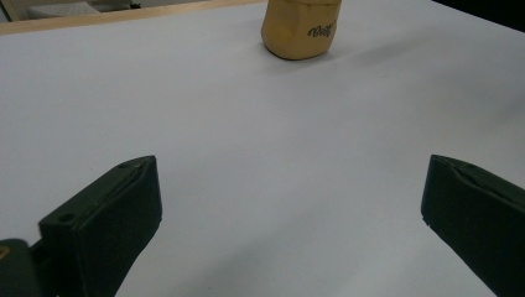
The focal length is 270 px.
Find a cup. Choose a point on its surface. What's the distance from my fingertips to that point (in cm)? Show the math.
Where the fingertips would meet: pixel (285, 166), depth ≈ 11.4 cm
Cup: pixel (300, 29), depth ≈ 27.4 cm
Forward = object depth − fingertip depth = 27.4 − 11.4 = 16.0 cm
Right of the fingertips ≈ 2.9 cm
Down from the fingertips ≈ -13.0 cm
Distance = √(forward² + right² + down²) = √(16.0² + 2.9² + (-13.0)²) = 20.8 cm
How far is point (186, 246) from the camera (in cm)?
14.2
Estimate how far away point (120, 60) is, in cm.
26.8
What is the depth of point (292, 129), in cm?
21.8
